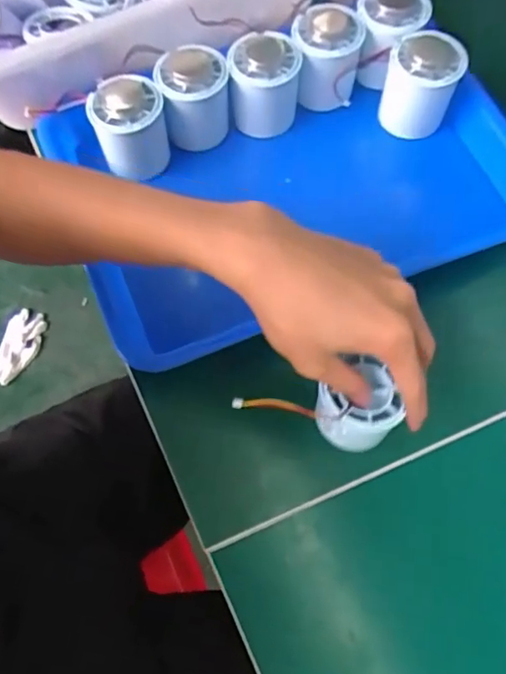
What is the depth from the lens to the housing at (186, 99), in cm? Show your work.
Edge pixels: (192, 45), (192, 152)
Real size across the view ≈ 8.5 cm
Size in the image = 152 − 45 = 107 px
Focal length ≈ 560 px
Distance from the camera = focal length × real size / size in the image = 560 × 8.5 / 107 = 44.5 cm
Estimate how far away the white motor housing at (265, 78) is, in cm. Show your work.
Edge pixels: (264, 30), (264, 140)
Real size across the view ≈ 8.7 cm
Size in the image = 140 − 30 = 110 px
Distance from the camera = focal length × real size / size in the image = 560 × 8.7 / 110 = 44.3 cm
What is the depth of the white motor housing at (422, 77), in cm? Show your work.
Edge pixels: (443, 32), (392, 136)
Real size across the view ≈ 9.1 cm
Size in the image = √((443 − 392)² + (136 − 32)²) = 116 px
Distance from the camera = focal length × real size / size in the image = 560 × 9.1 / 116 = 43.9 cm
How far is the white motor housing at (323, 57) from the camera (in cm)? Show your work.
Edge pixels: (326, 3), (326, 112)
Real size across the view ≈ 8.8 cm
Size in the image = 112 − 3 = 109 px
Distance from the camera = focal length × real size / size in the image = 560 × 8.8 / 109 = 45.2 cm
